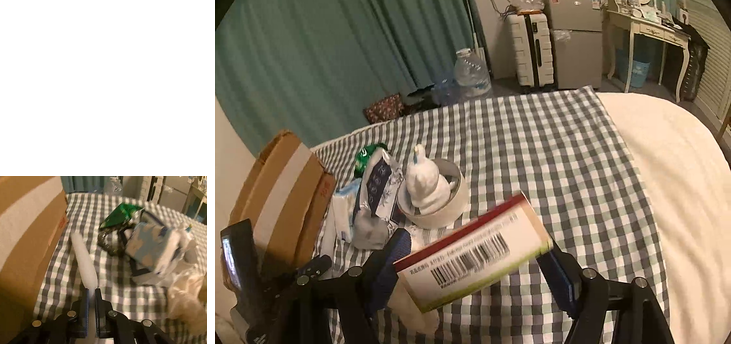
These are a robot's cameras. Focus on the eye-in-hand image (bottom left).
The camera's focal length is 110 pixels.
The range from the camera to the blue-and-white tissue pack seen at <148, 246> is 4.9 inches.
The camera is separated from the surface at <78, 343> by 3.6 inches.
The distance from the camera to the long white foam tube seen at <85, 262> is 5.5 inches.
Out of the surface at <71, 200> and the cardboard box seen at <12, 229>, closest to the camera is the cardboard box seen at <12, 229>.
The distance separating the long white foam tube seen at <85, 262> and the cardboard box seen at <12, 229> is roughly 3.7 inches.
